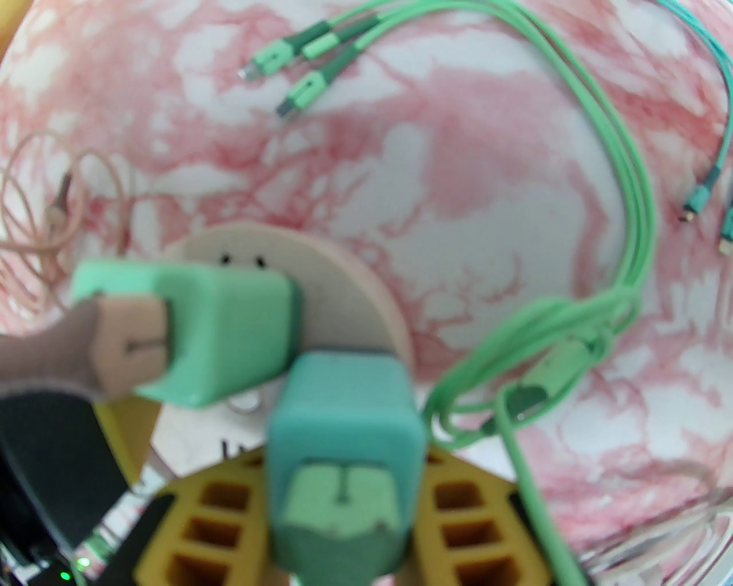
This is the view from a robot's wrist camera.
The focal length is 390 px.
Q1. Between point (473, 220) and point (333, 360), which is further from where the shot was taken?
A1. Point (473, 220)

Q2. From where the camera stands, is point (296, 310) or point (234, 566) closer?
A2. Point (234, 566)

Q3. Find the distance between point (449, 541) and the camera.
A3. 5.9 centimeters

Q4. Does point (125, 402) lie beyond 4 centimeters of the camera? Reply YES or NO.
A4. YES

